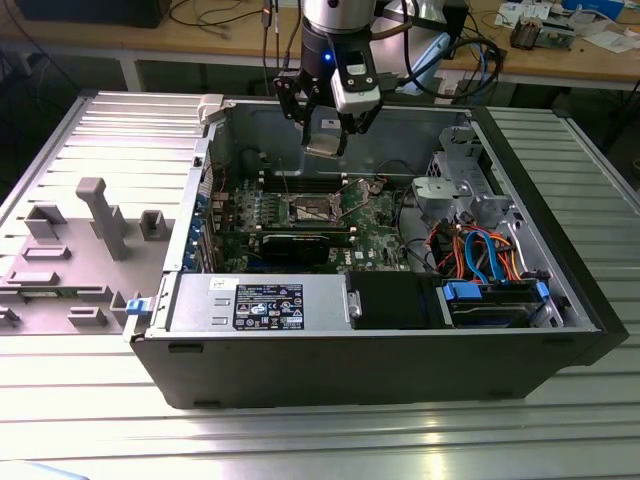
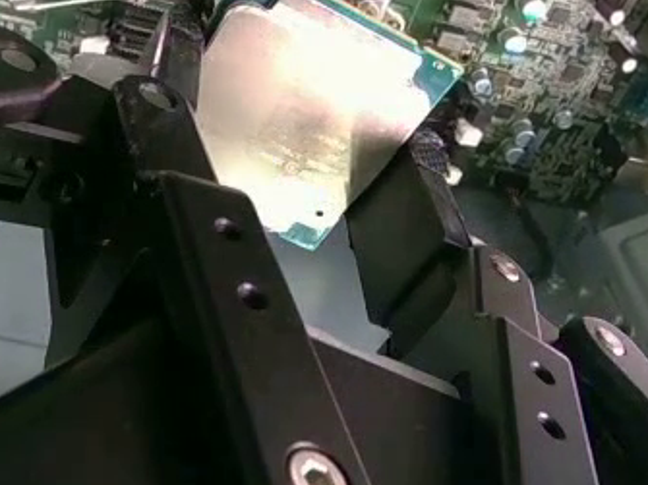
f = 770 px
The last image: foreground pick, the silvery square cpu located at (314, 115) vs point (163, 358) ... Point (163, 358)
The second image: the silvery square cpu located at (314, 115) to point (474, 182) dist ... 20.6 cm
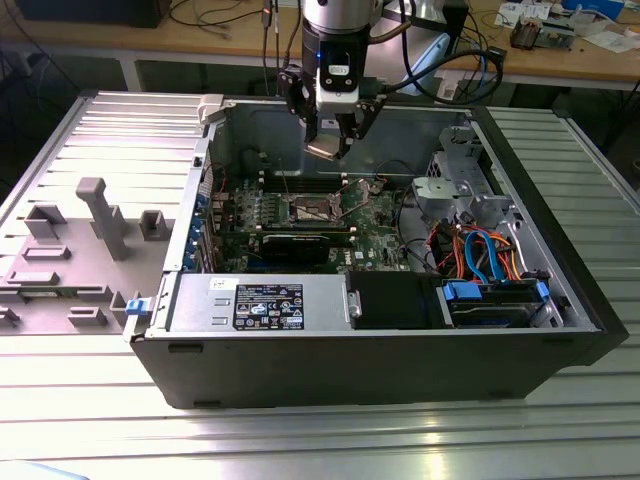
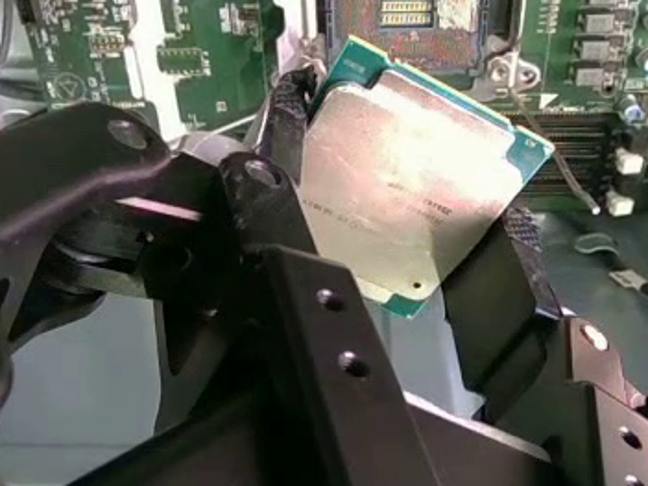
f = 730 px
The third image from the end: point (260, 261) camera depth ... 8.6 cm
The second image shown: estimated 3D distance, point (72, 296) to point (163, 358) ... 3.2 cm
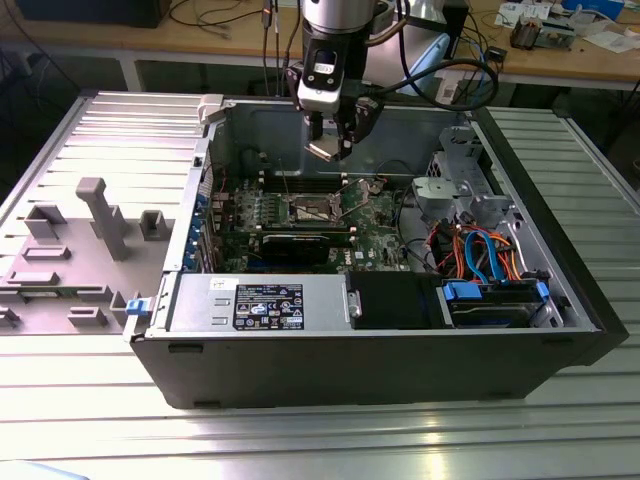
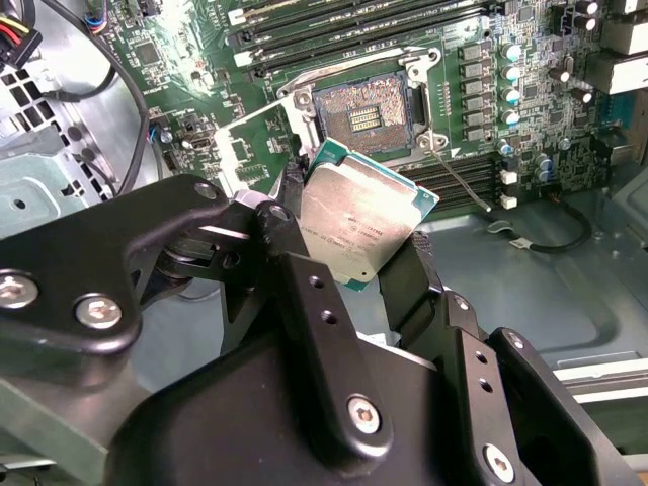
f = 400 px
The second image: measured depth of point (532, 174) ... 33.7 cm
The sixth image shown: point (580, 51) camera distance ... 23.7 cm
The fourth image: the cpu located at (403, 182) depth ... 14.2 cm
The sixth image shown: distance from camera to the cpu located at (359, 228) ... 14.3 cm
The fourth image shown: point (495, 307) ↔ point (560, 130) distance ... 17.6 cm
